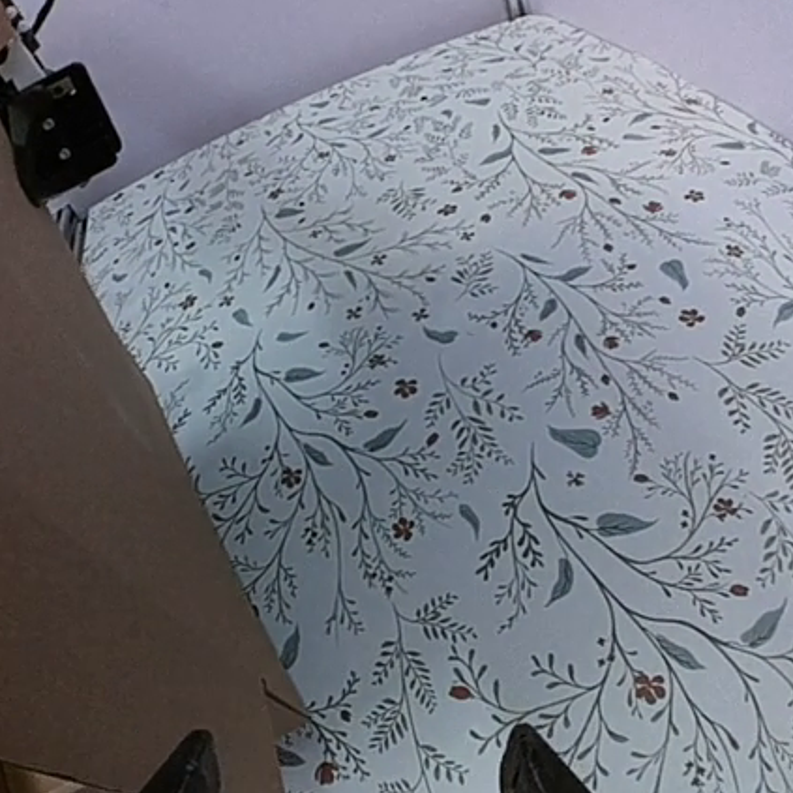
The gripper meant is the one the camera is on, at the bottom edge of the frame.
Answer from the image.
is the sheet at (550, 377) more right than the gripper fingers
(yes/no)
yes
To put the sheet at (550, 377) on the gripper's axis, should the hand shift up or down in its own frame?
down
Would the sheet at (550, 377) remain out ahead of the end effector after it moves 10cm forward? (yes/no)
yes
